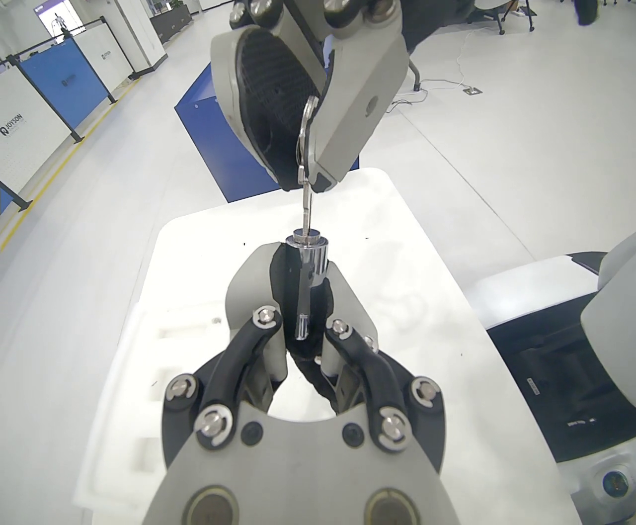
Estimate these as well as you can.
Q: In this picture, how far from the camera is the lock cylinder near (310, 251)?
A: 0.11 m
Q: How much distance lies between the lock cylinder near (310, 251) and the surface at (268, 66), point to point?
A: 0.07 m
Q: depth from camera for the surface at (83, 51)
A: 3.29 m
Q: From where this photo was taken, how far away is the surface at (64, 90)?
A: 2.93 m
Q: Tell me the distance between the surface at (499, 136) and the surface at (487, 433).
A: 2.01 m
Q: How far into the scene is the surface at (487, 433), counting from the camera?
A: 0.27 m
